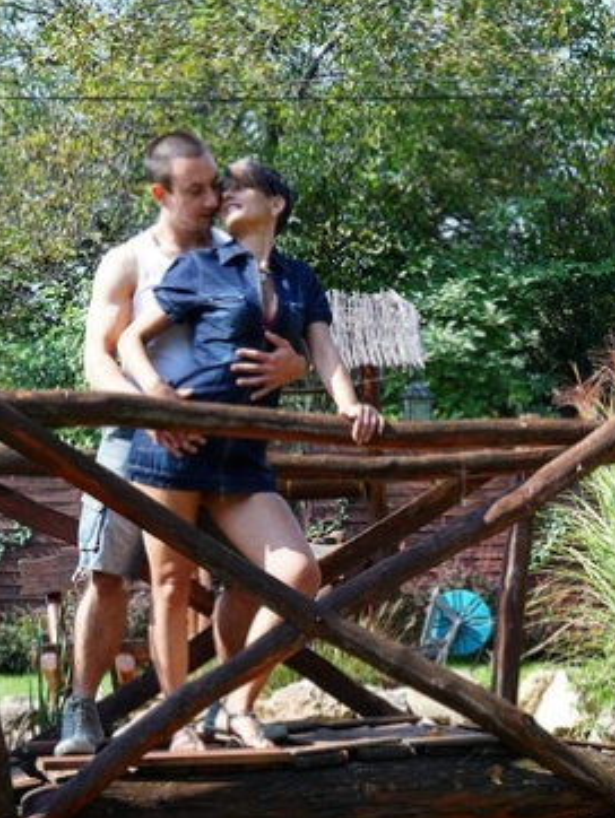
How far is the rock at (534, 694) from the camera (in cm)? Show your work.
Opposite edges: (548, 666), (525, 712)
Actual span ≈ 25.3 cm
Apparent span = √((548 − 525)² + (712 − 666)²) = 51 px
Focal length ≈ 1610 px
Depth = focal length × actual span ÷ apparent span = 1610 × 25.3 ÷ 51 = 798.7 cm
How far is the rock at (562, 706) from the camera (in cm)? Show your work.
Opposite edges: (559, 669), (559, 734)
Actual span ≈ 29.3 cm
Apparent span = 734 − 669 = 65 px
Depth = focal length × actual span ÷ apparent span = 1610 × 29.3 ÷ 65 = 725.7 cm
